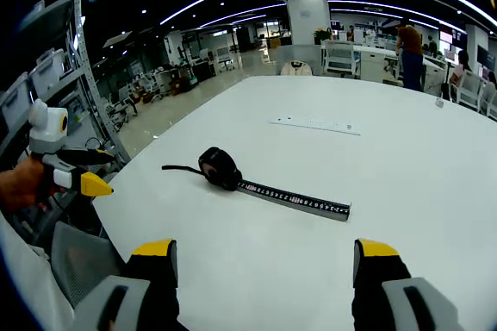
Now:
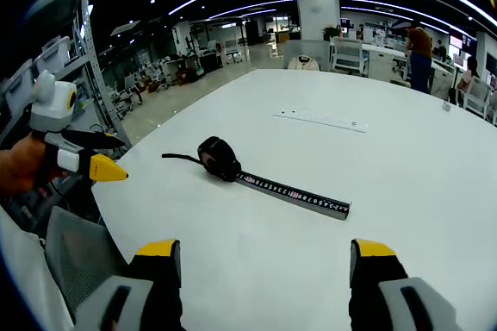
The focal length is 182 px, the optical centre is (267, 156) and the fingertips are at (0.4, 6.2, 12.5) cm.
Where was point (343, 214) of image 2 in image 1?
[343, 216]
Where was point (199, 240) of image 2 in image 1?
[199, 245]
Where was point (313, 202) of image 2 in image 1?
[315, 206]
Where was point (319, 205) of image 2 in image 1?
[320, 208]
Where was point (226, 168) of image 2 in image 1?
[228, 178]
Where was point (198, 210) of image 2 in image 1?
[201, 219]
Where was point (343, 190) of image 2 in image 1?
[342, 192]
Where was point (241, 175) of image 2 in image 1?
[242, 184]
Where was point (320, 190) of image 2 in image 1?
[320, 193]
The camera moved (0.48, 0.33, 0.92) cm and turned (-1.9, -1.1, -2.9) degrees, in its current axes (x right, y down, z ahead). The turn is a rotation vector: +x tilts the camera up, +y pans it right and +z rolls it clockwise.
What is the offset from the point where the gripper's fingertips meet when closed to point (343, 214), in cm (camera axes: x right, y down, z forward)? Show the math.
Match in image 1: (343, 216)
Lens distortion: too large to triangulate
Depth ~ 27.1 cm
Right of the camera ~ 12.3 cm
Down from the camera ~ 9.5 cm
From the fingertips = (right, down, depth) - fingertips = (12.3, 9.5, 27.1) - (0.4, 6.2, 12.5) = (11.9, 3.3, 14.6) cm
Would the fingertips close on that exact spot? no
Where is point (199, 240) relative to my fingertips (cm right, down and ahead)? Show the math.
Match in image 1: (199, 245)
Lens distortion: too large to triangulate
Depth ~ 27.4 cm
Right of the camera ~ -11.7 cm
Down from the camera ~ 14.4 cm
From the fingertips = (right, down, depth) - fingertips = (-11.7, 14.4, 27.4) - (0.4, 6.2, 12.5) = (-12.1, 8.2, 14.9) cm
Would the fingertips close on that exact spot? no
